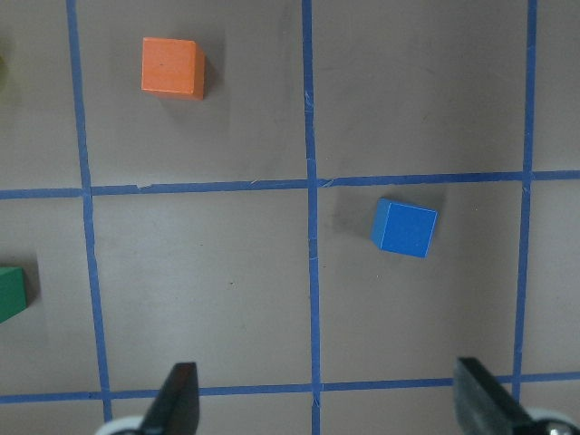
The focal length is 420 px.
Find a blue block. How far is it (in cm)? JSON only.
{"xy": [403, 227], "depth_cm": 41.8}
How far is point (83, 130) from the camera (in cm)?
44.9
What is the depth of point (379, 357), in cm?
48.9
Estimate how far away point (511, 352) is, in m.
0.492
